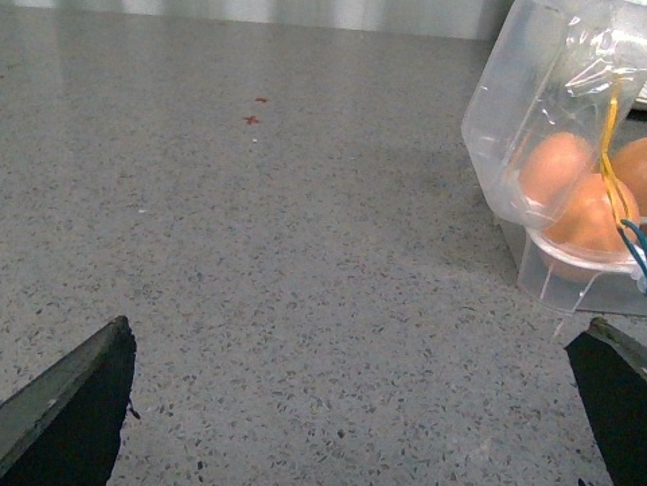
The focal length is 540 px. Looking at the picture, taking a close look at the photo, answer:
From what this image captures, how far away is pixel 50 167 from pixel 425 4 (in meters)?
0.549

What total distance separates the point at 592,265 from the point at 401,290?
0.086m

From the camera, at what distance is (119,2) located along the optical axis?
0.717 metres

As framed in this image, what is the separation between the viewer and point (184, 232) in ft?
0.973

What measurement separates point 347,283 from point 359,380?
62mm

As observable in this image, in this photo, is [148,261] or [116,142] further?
[116,142]

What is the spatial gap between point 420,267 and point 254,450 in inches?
5.32

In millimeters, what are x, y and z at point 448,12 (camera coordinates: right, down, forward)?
(167, -308, 710)

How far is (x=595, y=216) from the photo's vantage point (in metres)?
0.245

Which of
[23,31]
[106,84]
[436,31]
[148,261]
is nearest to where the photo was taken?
[148,261]

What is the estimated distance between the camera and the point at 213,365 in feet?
0.721

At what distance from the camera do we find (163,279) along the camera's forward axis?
26.1 centimetres

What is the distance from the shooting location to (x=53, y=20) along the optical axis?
666mm

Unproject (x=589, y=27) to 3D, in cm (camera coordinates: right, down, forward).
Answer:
(10.4, -8.4, 20.9)

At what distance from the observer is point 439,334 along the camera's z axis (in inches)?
9.64

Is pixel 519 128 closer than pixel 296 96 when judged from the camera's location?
Yes

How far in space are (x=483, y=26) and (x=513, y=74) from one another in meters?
0.530

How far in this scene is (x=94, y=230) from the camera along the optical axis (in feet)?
0.956

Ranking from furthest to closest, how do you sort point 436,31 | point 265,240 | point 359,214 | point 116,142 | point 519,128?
point 436,31, point 116,142, point 359,214, point 265,240, point 519,128

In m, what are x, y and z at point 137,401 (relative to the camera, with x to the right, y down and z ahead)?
(-0.070, 0.060, 0.202)

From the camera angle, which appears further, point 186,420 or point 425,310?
point 425,310

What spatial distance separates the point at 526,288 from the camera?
27.3 centimetres

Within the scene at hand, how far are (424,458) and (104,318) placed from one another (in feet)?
0.481
